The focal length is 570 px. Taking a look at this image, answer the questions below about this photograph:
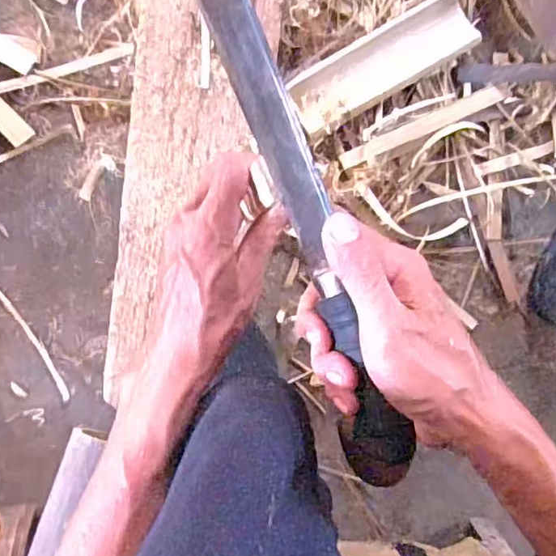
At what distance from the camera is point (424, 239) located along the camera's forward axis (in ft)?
1.78

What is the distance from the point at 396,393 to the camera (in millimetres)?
264

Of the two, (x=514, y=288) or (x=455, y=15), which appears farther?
(x=514, y=288)

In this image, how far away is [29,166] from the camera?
0.52 metres

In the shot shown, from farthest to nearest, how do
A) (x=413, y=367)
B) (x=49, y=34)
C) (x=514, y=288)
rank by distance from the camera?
(x=514, y=288) → (x=49, y=34) → (x=413, y=367)

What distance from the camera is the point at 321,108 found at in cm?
49.8

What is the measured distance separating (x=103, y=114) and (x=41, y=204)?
100 mm

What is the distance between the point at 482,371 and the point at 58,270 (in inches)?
15.96

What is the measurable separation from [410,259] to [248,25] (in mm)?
140

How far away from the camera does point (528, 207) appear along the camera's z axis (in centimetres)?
56.6

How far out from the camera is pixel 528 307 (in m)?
0.57

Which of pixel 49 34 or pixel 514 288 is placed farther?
pixel 514 288

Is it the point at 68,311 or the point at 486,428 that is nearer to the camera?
the point at 486,428

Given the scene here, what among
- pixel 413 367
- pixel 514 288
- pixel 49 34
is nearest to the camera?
pixel 413 367

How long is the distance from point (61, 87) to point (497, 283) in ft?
1.50

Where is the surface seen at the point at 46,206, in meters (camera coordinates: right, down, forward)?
(-0.213, -0.066, 0.525)

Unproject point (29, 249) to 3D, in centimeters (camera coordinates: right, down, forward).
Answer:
(-23.0, -2.7, 53.0)

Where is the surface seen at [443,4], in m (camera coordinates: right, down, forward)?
(0.157, -0.258, 0.515)

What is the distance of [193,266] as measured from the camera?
32.1 cm

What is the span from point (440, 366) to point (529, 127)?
1.280 ft

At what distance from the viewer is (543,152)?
0.55 meters

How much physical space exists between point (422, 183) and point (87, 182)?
0.32 m

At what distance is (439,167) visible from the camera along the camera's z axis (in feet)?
1.78
